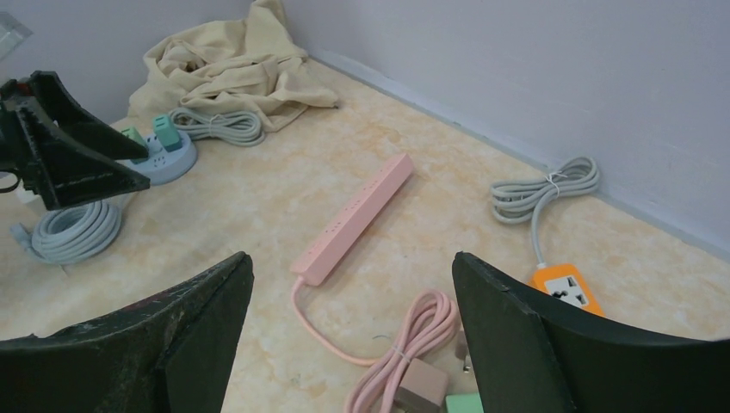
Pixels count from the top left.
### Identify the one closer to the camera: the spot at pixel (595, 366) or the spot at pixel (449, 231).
spot at pixel (595, 366)

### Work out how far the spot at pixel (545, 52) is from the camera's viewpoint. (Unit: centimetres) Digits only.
48.0

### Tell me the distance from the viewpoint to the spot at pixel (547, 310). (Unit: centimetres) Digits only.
8.7

